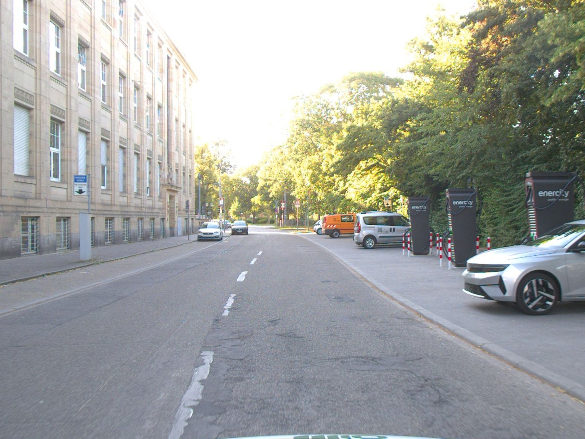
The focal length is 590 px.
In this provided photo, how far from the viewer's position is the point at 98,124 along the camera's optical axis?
104ft

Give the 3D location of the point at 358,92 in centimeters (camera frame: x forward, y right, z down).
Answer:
(6501, 729, -1333)

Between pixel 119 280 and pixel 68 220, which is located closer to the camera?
pixel 119 280

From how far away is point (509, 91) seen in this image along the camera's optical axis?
17666 mm

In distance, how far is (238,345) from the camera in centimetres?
752

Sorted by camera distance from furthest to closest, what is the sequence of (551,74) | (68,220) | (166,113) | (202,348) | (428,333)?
(166,113), (68,220), (551,74), (428,333), (202,348)

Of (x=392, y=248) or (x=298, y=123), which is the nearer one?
(x=392, y=248)

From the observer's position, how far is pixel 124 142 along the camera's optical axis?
36922mm

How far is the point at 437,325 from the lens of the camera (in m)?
9.06

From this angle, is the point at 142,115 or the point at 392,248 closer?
the point at 392,248

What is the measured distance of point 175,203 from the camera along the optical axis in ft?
167

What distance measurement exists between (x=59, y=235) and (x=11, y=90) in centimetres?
690

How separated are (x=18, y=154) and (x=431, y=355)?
20775 millimetres

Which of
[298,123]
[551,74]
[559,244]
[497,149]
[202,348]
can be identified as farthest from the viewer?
[298,123]

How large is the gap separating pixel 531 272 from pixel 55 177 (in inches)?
928

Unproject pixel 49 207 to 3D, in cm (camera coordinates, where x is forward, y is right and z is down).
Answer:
(2534, -1028, -50)

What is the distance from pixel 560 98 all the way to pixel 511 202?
9.50 meters

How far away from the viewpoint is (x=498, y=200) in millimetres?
21358

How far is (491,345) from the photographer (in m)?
7.25

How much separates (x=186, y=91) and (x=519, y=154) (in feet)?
136

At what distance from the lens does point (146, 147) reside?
41570 mm

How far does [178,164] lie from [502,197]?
3621cm

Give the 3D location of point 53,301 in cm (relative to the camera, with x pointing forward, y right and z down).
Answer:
(1254, -502, 164)
